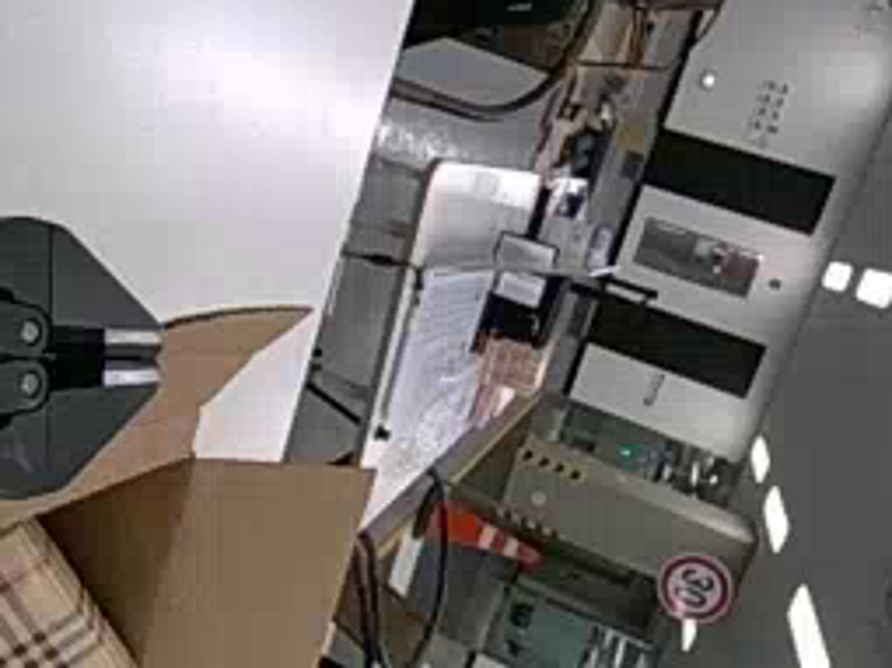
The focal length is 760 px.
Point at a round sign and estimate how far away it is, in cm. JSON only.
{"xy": [694, 582], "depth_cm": 469.4}
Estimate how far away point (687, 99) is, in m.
9.549
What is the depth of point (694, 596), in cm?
471.4
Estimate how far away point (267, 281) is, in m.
0.472
